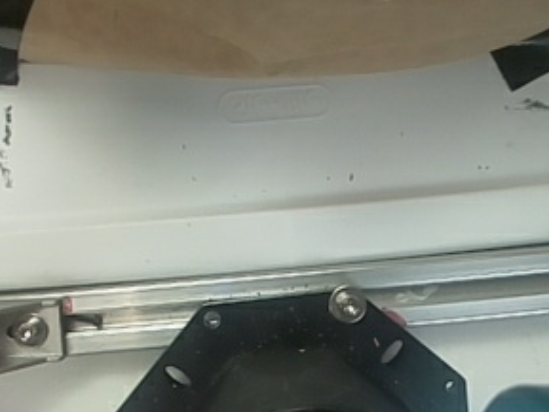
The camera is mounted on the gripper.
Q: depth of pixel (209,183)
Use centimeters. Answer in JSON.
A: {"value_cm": 29.5}
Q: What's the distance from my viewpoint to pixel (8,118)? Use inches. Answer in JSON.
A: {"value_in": 11.7}
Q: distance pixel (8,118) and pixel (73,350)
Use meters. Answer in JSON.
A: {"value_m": 0.119}
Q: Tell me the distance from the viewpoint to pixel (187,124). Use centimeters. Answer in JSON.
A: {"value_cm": 29.6}
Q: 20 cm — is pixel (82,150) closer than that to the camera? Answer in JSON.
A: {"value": false}
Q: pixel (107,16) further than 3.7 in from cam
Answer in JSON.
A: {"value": true}
